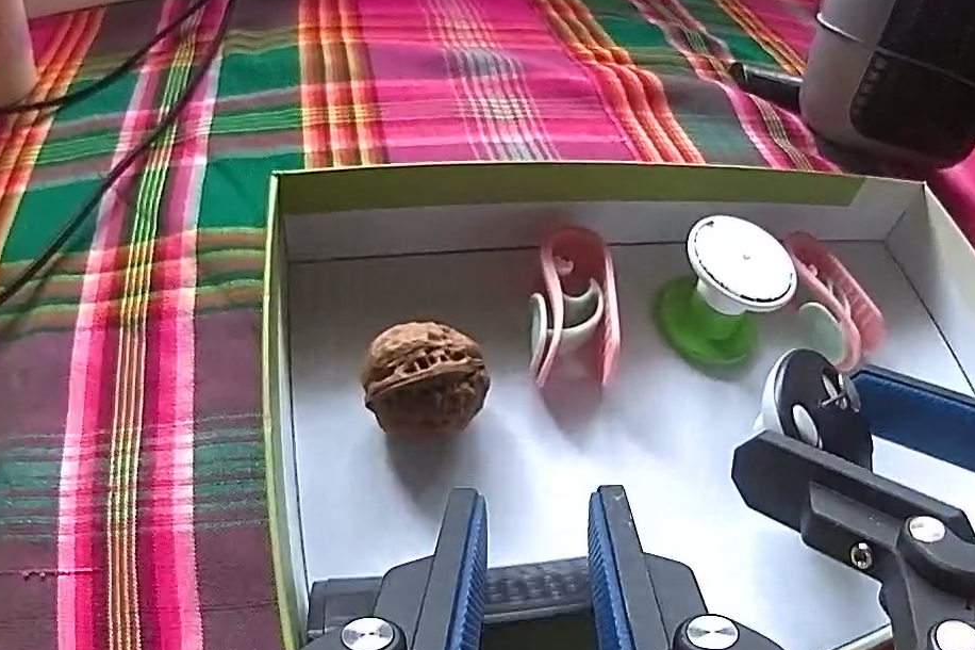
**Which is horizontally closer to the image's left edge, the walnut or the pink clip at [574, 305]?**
The walnut

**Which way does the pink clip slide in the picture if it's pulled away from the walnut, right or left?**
Right

